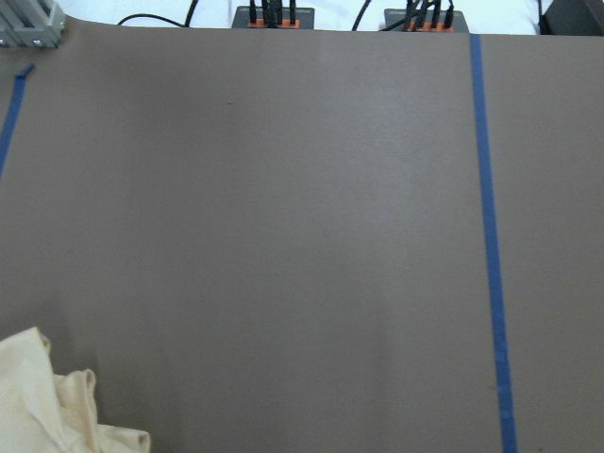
Of the pair pixel (50, 85) and pixel (586, 389), the one farther out is pixel (50, 85).
Measured point to point, pixel (384, 279) and pixel (248, 219) are 4.5 inches apart.
The depth of pixel (381, 252) is 13.2 inches.
Relative to the camera, pixel (549, 242) sits at a depth of 13.3 inches.
From the lens, pixel (248, 219) is about 13.4 inches away.
